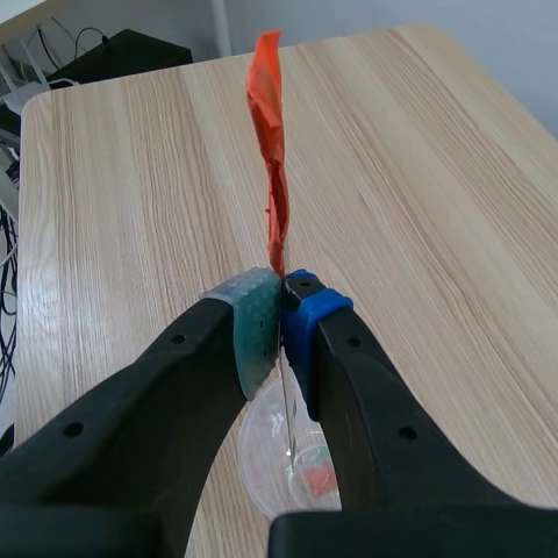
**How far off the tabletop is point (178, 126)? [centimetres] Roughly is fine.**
Measured up from the tabletop, point (178, 126) is at 0 centimetres.

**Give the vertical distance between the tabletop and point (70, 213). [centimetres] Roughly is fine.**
Measured up from the tabletop, point (70, 213) is at 0 centimetres.

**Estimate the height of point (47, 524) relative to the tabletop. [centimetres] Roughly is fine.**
Relative to the tabletop, the height of point (47, 524) is 30 centimetres.

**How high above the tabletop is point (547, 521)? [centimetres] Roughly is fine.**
Point (547, 521) is 29 centimetres above the tabletop.

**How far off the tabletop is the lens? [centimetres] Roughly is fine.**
The lens's height over the tabletop is 35 centimetres.

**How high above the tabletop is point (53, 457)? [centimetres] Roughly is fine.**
Measured up from the tabletop, point (53, 457) is at 28 centimetres.

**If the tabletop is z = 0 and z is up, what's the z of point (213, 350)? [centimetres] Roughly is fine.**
Measured up from the tabletop, point (213, 350) is at 26 centimetres.

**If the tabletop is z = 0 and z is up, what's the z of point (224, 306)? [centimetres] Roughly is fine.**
Relative to the tabletop, the height of point (224, 306) is 26 centimetres.

